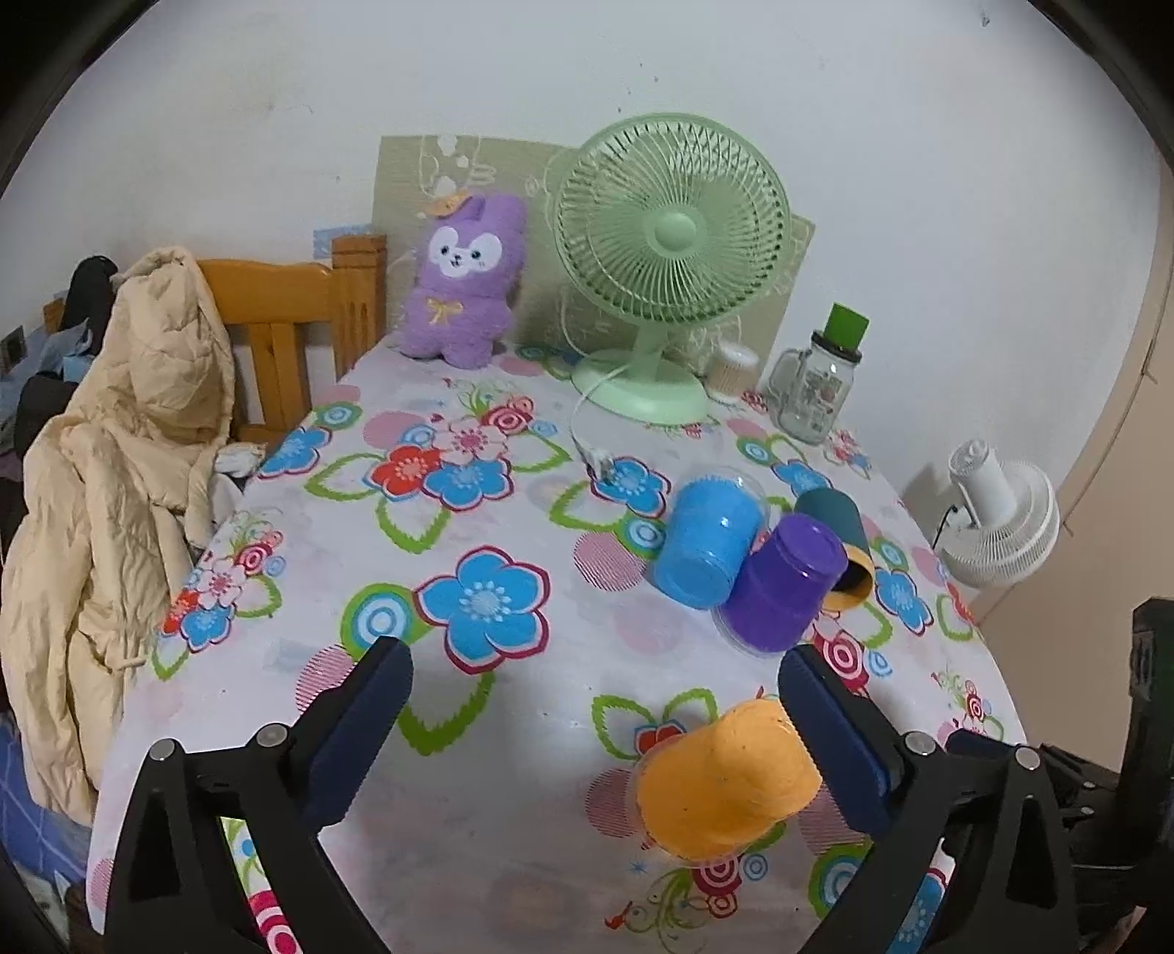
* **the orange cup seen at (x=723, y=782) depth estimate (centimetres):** 14
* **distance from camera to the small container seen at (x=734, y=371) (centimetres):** 55
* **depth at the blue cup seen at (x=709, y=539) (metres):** 0.28
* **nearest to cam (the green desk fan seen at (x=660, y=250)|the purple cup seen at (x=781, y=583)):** purple cup
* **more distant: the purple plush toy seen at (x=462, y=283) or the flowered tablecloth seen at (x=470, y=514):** purple plush toy
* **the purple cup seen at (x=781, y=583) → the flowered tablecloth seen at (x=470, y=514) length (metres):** 0.22
